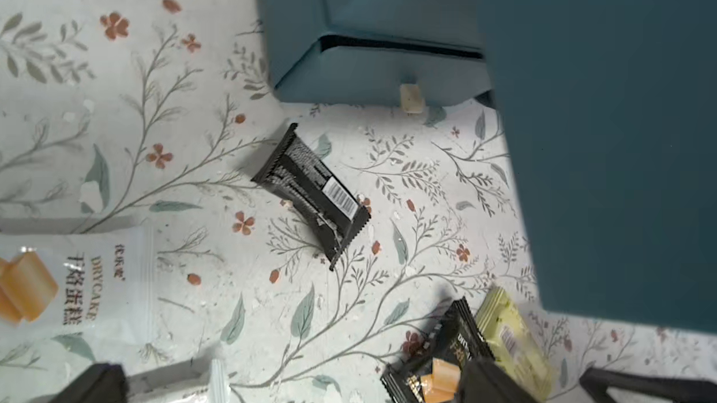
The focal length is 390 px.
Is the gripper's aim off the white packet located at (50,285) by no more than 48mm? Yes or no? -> No.
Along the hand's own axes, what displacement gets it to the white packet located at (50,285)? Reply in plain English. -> Move 112mm left, 36mm down and 69mm forward.
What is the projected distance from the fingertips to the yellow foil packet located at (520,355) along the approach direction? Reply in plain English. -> 141mm or so.
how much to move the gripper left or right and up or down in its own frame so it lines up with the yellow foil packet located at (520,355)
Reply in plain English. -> It's 168mm right and 170mm down.
